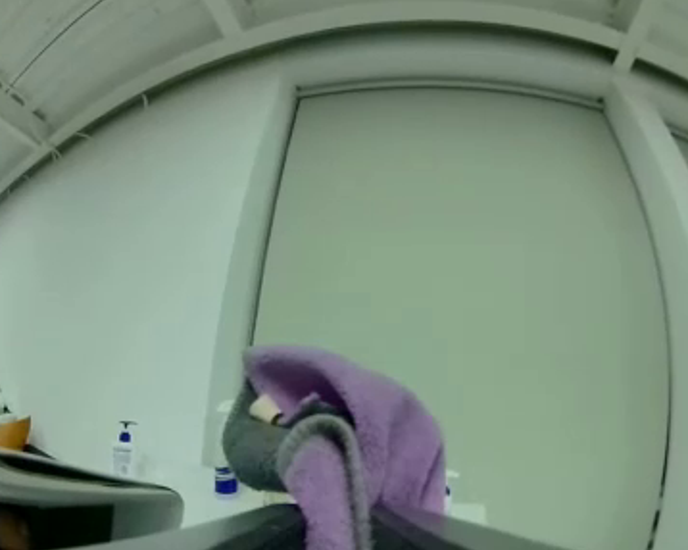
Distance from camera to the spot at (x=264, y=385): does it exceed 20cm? No
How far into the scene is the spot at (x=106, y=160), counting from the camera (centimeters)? 146.3cm
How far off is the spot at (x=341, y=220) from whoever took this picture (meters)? 1.109m
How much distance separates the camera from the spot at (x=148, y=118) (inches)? 59.2in
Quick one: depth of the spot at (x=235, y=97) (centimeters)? 132.7cm
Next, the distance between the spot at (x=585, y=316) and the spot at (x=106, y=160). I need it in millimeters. 2419mm
